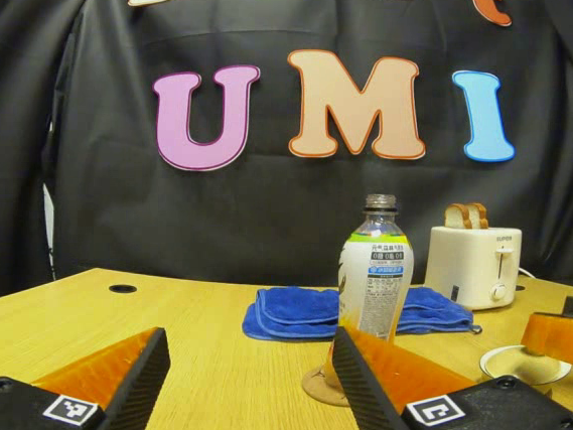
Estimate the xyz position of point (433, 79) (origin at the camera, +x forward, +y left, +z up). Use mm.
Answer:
(783, -435, 429)

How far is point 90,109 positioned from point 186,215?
404mm

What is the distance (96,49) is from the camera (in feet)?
2.176

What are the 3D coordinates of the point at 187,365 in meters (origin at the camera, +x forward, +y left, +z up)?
(0.301, 0.101, -0.186)

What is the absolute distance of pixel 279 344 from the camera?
379 millimetres

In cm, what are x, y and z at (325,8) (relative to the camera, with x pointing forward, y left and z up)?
(77.8, -13.8, 69.6)

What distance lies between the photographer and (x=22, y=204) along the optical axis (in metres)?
0.577

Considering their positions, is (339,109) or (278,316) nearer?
(278,316)

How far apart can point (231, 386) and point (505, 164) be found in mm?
873

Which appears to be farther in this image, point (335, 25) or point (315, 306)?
point (335, 25)

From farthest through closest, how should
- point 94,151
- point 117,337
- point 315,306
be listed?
point 94,151, point 315,306, point 117,337

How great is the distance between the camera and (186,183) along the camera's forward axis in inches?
29.98

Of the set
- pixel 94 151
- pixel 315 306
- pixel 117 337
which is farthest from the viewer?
pixel 94 151

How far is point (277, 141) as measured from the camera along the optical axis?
2.487 ft

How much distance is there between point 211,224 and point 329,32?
2.226 feet

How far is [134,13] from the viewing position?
29.97 inches

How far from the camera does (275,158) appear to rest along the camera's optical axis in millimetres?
759

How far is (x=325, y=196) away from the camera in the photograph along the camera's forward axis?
76.8 centimetres

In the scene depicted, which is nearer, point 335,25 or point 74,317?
point 74,317

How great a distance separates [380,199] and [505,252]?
365mm

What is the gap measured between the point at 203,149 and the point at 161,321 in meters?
0.501

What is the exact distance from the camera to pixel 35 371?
0.208 meters

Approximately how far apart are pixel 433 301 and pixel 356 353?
0.428 m
